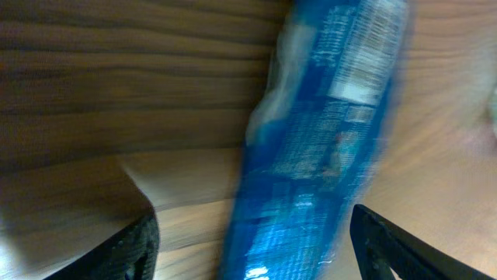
fingers to the blue foil packet at (326, 155) forward along the approach axis (cm) ... 2
the blue foil packet at (326, 155) lateral offset from the jaws (cm) ... right: 3
vertical end effector jog to the blue foil packet at (326, 155) in wrist frame (cm) ... up: 2
